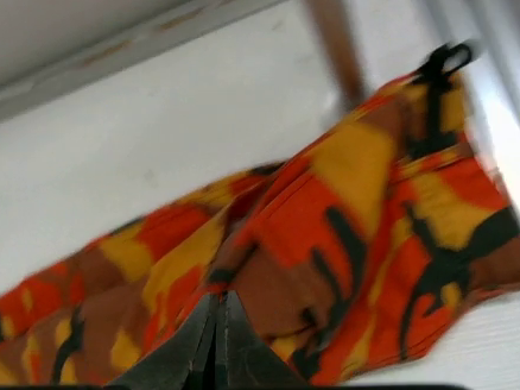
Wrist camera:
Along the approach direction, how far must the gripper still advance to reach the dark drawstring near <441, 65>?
19.1 cm
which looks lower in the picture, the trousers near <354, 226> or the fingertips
the fingertips
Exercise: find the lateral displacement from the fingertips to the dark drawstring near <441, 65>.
right: 13.4 cm
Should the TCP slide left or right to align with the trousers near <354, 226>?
right
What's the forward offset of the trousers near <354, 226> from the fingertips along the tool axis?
10.3 cm
